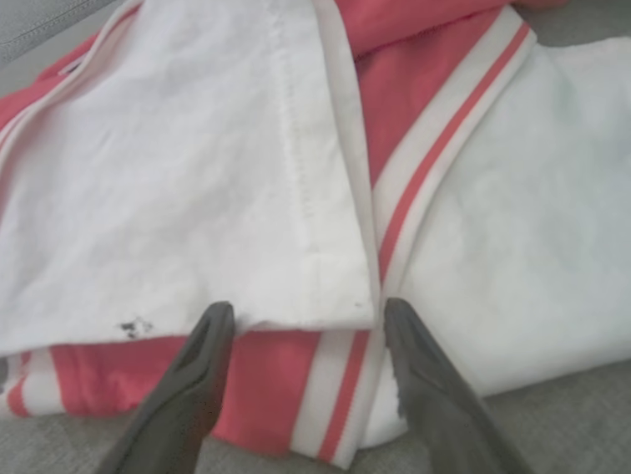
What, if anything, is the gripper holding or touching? Apparently the edge of white fabric
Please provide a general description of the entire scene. Red and white fabric, apparently clothing, lies in overlapping layers on a grey surface. Some of the bands are white with a red stripe, and the uppermost white layer has small dark marks near its lower edge. Two dark gripper fingers reach in from the bottom of the view.
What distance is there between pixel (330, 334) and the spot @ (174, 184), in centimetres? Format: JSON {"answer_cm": 5.9}
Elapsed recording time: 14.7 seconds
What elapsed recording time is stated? The stated elapsed recording time is 14.7 seconds.
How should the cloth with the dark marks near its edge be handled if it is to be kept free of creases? It should be lifted gently by its edges and laid flat without bunching the fabric.
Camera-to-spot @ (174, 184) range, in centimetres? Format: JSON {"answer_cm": 11.2}
